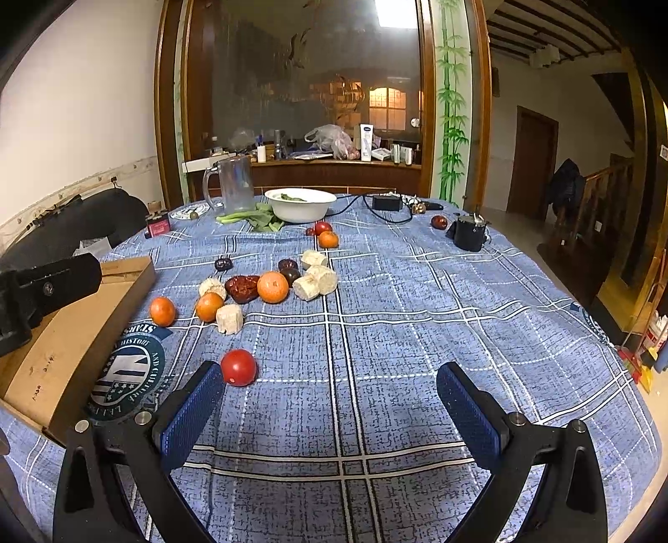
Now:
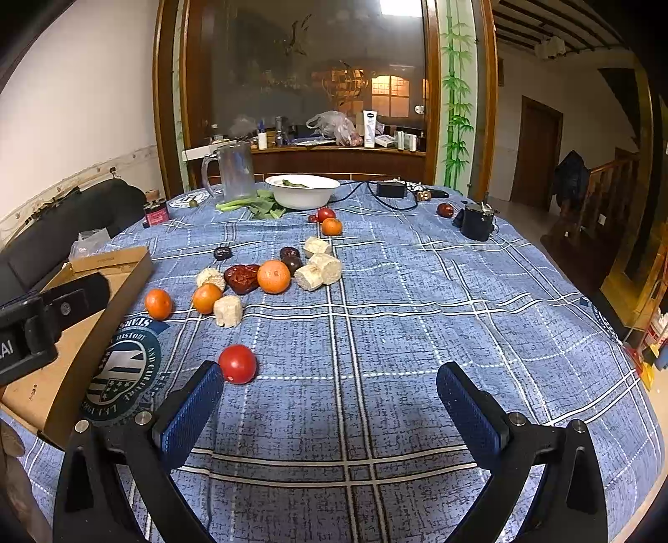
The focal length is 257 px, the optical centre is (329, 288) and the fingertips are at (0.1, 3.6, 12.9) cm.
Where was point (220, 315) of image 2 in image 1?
[221, 322]
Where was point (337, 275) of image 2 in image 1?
[332, 286]
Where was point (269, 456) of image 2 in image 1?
[267, 453]
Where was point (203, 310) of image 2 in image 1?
[205, 317]
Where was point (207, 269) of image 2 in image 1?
[209, 279]
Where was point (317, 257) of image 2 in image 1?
[313, 269]
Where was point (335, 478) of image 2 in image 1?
[329, 472]
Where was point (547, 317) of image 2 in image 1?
[536, 323]
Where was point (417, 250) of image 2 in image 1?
[410, 261]
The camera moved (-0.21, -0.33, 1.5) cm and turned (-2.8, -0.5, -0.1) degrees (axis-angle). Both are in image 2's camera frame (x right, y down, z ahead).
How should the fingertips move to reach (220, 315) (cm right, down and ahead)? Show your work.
Same point in image 1: (221, 322)
Lens distortion: small
With the camera's turn undone = (221, 322) rotated by (2.8, 0.5, 0.1) degrees = (224, 309)
Shift in y = 309 − 315 = -6 px, too small to triangulate
Depth ≈ 22.5 cm
Right of the camera ≈ -10.3 cm
Down from the camera ≈ 2.6 cm
Offset = (right, down, depth) − fingertips = (-10.3, 2.6, 22.5) − (0.1, 3.6, 12.9) = (-10.4, -1.0, 9.6) cm
Between the fingers? no
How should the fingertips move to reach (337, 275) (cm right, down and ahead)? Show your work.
Same point in image 1: (332, 286)
Lens distortion: small
With the camera's turn undone = (332, 286) rotated by (2.8, 0.5, 0.1) degrees = (334, 273)
Shift in x = 334 − 337 = -3 px, too small to triangulate
Depth ≈ 29.1 cm
Right of the camera = (x − centre x) × depth / focal length = (337 − 329) × 29.1 / 257 = 0.9 cm
Down from the camera = (y − centre y) × depth / focal length = (275 − 288) × 29.1 / 257 = -1.5 cm
Offset = (right, down, depth) − fingertips = (0.9, -1.5, 29.1) − (0.1, 3.6, 12.9) = (0.8, -5.1, 16.2) cm
Between the fingers? no
